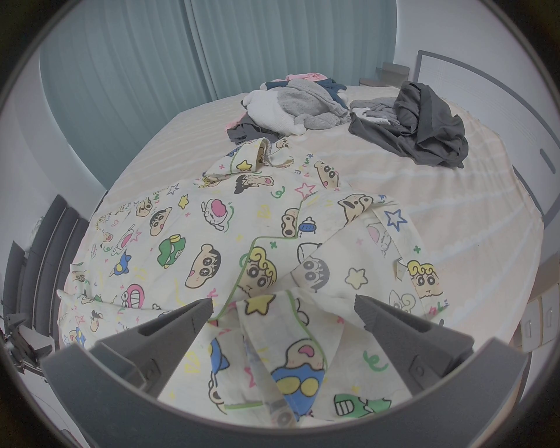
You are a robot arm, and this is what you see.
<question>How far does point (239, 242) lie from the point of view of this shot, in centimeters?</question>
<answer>That's 16 centimeters.</answer>
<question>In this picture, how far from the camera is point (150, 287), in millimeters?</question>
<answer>Its depth is about 142 millimeters.</answer>
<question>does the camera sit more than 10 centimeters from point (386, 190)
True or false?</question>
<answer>true</answer>
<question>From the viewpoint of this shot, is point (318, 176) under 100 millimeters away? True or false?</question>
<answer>false</answer>
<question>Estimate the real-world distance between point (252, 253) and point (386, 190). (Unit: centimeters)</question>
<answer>It comes to 22 centimeters.</answer>
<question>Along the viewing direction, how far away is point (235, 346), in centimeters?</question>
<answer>About 9 centimeters.</answer>
